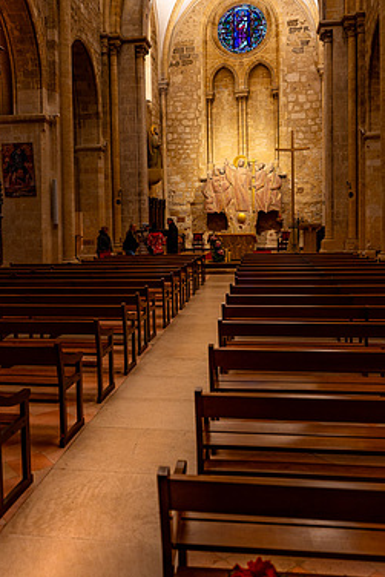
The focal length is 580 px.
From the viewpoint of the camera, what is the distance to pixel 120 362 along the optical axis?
620 cm

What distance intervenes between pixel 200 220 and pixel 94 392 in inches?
885

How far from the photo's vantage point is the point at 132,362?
5.92m

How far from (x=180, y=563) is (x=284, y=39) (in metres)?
27.7

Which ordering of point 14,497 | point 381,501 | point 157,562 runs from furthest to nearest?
point 14,497, point 157,562, point 381,501

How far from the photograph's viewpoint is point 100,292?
250 inches

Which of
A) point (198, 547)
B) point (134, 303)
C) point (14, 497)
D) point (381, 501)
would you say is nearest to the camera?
point (381, 501)

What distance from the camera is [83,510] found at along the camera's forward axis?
3.00 meters

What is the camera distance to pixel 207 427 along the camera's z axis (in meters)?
2.92

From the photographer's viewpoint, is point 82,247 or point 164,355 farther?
point 82,247

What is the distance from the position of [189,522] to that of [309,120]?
26.3 metres

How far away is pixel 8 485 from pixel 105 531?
0.77 m

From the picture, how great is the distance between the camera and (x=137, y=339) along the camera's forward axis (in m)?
6.71

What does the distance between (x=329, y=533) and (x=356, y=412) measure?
55 centimetres

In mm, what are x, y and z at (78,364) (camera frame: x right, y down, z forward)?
(-817, 540, 4158)

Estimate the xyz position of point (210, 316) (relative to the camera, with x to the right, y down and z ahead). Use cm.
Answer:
(28, 42, 888)

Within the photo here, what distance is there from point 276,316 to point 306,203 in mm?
22196

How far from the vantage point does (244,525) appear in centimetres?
198

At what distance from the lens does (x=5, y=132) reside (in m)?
12.7

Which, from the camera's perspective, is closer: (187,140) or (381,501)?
(381,501)

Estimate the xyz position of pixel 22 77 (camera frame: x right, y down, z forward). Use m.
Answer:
(-3.81, -4.72, 12.56)

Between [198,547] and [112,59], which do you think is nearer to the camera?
[198,547]

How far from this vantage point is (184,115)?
89.8ft
